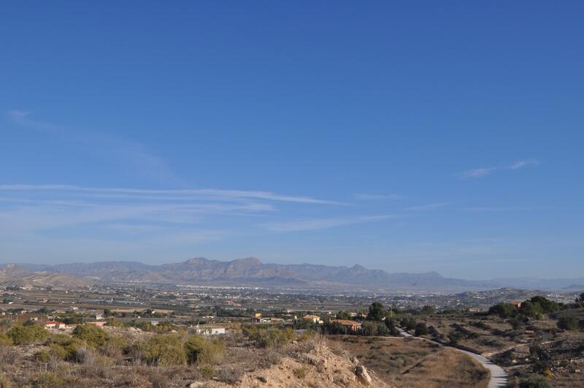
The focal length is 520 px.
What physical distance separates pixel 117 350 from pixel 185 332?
3950mm

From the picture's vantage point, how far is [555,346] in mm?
44406

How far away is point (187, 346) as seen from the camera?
16.5 metres

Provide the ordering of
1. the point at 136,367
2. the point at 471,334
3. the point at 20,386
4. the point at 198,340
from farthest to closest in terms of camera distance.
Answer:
the point at 471,334, the point at 198,340, the point at 136,367, the point at 20,386

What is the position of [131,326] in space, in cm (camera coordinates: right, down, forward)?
(-859, 709, 2772)

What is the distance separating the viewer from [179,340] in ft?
56.3

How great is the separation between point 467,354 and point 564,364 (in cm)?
1196

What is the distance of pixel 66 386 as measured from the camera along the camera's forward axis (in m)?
11.9

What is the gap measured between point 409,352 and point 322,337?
3011 centimetres

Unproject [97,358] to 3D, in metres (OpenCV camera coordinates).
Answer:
(-5.55, 4.69, 14.82)

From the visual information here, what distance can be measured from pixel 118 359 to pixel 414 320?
6679cm

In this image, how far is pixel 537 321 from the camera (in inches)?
2648

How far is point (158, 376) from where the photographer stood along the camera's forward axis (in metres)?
12.7

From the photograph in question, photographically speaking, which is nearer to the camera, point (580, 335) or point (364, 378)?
point (364, 378)

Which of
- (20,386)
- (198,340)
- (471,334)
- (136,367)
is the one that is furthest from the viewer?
(471,334)

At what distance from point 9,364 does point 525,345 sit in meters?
48.3

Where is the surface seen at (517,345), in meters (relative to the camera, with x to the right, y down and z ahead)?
(22.03, 14.85, 50.81)

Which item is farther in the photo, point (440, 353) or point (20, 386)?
point (440, 353)

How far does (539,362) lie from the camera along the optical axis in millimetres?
38406

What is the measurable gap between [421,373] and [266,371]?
2617cm

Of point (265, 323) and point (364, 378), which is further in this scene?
point (265, 323)

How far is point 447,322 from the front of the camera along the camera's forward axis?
251ft

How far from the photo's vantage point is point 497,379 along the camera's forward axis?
35.4 meters
